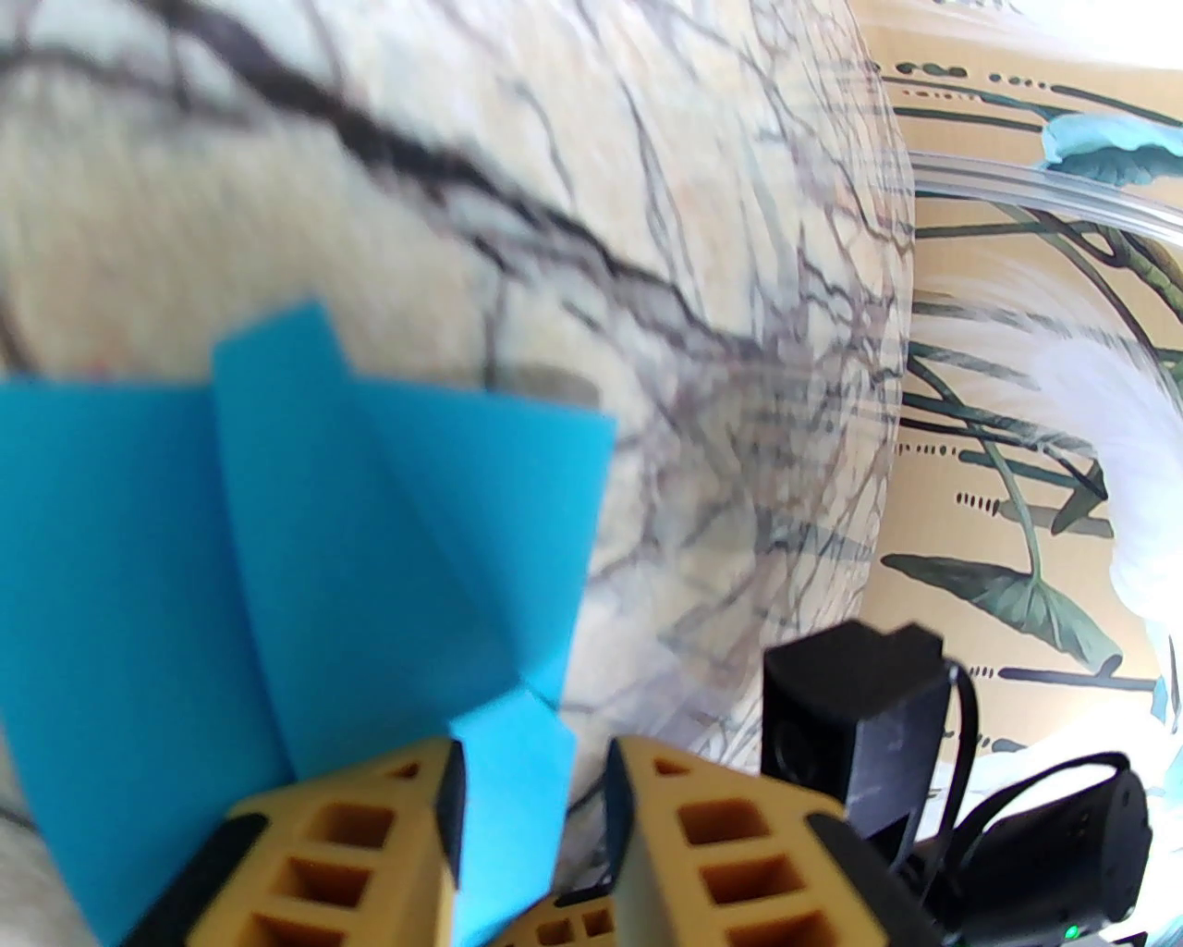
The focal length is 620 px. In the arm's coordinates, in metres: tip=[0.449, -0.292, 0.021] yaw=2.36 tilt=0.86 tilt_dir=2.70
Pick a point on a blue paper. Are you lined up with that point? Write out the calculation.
Blue paper: pixel (276, 518)
Where the gripper would land if lowered vertically: (471, 723)
Gap right in the image ≈ -0.029 m
Gap up in the image ≈ 0.043 m
Image right, in the arm's axes = (cos(yaw), sin(yaw)) = (cos(2.36), sin(2.36)) = (-0.710, 0.704)
Image up, in the arm's axes = (-sin(yaw), cos(yaw)) = (-0.704, -0.710)
Move = gap right × image right + gap up × image up = -0.029 × (-0.710, 0.704) + 0.043 × (-0.704, -0.710) = (-0.010, -0.051) m
Goal = tip + move = (0.449, -0.292) + (-0.010, -0.051) = (0.439, -0.343) m
Distance to move = √((-0.010)² + (-0.051)²) = 0.052 m
Lined up (within 0.02 m)? 0.052 ≥ 0.02, so no
